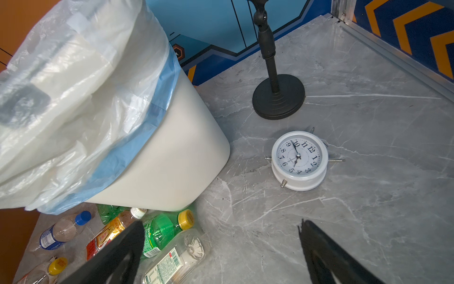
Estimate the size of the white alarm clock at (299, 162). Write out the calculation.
Real size ≈ 9.1 cm
Endpoints: (299, 131), (299, 190)
Apparent size = 190 − 131 = 59 px
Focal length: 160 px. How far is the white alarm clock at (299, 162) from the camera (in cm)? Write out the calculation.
Distance from the camera = focal length × real size / apparent size = 160 × 9.1 / 59 = 24.7 cm
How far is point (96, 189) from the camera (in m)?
0.168
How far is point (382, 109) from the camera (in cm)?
27.2
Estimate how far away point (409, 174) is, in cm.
22.2
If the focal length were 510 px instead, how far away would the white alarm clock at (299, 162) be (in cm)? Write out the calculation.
Distance from the camera = focal length × real size / apparent size = 510 × 9.1 / 59 = 78.7 cm
